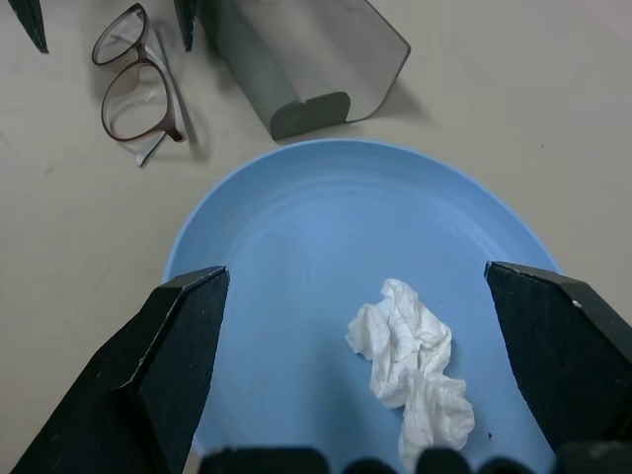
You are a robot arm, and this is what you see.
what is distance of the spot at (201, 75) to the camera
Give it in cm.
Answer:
I'd estimate 21.5 centimeters.
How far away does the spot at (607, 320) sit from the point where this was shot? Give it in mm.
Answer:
Maybe 64 millimeters.
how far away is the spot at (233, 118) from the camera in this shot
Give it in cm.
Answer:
Roughly 20.6 centimeters from the viewpoint.
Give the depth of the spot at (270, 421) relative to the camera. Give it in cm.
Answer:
12.3 centimeters.
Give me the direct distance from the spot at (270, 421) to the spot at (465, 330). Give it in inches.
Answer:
2.9 inches or so.
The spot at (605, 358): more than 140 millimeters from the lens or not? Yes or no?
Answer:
No.
